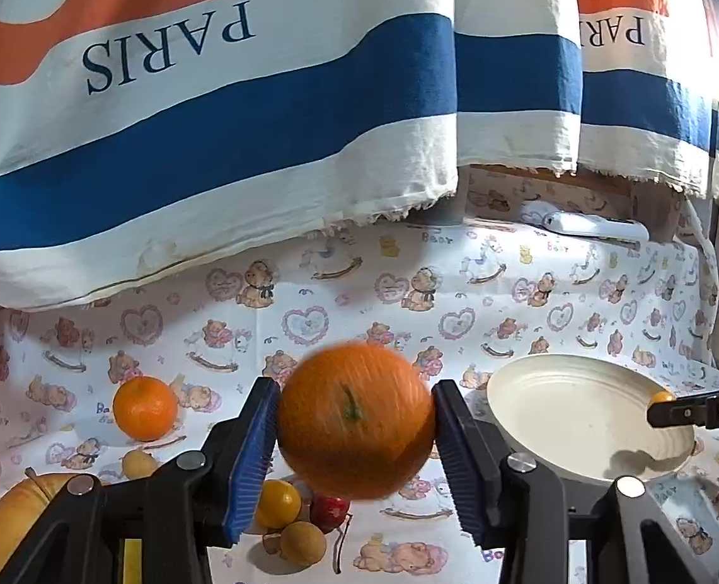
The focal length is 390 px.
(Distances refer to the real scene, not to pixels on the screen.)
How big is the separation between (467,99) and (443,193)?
0.106 m

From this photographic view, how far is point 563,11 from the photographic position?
0.713 feet

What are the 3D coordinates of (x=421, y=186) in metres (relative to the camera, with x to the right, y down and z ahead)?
(0.034, -0.058, 0.207)

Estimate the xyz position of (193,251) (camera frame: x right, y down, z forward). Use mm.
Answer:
(-103, -25, 224)

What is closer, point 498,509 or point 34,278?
point 498,509

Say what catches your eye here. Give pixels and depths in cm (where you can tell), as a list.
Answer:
- yellow apple (22, 515)
- cream plate (561, 407): 29.5 cm

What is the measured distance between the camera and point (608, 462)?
224 mm

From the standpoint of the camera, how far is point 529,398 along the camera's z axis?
311mm

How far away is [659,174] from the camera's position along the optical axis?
29.7 centimetres

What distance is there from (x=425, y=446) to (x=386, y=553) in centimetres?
12.0

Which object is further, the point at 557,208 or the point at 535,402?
the point at 557,208

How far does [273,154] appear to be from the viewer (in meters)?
0.226

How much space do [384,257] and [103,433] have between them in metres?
0.264

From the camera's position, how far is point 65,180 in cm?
19.3

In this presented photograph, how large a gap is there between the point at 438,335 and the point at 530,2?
0.974 feet

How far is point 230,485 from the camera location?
69 millimetres

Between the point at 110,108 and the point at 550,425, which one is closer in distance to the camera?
the point at 110,108

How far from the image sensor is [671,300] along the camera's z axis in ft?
1.369
